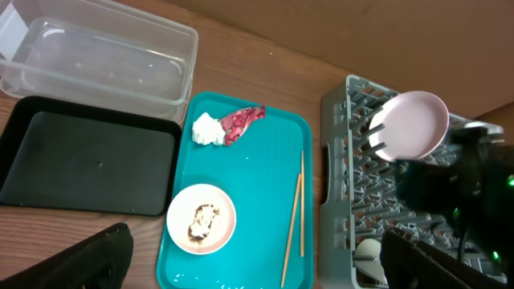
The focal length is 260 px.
Q: Tell me whether the jaws would still fall short of the bowl @ (198, 195) once pushed 50 cm along their axis. Reply YES or NO.
A: NO.
Q: What direction, left or right, puts the gripper in line with the bowl @ (198, 195)?
A: Left.
